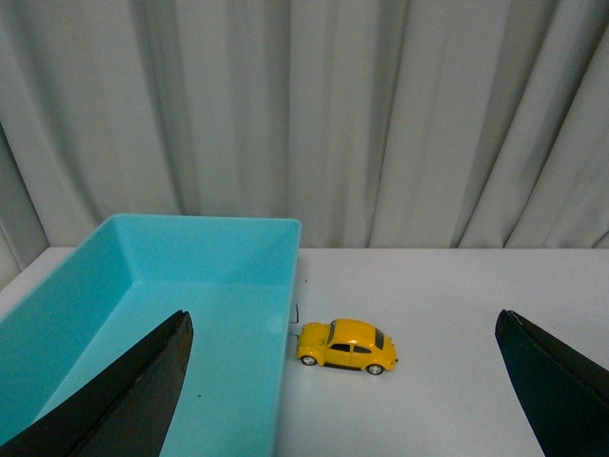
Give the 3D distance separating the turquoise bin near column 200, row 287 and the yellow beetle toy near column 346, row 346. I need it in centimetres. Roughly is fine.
Close to 23 centimetres.
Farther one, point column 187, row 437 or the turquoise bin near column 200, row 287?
The turquoise bin near column 200, row 287 lies farther out.
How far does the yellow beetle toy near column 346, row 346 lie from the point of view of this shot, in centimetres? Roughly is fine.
Around 39 centimetres.
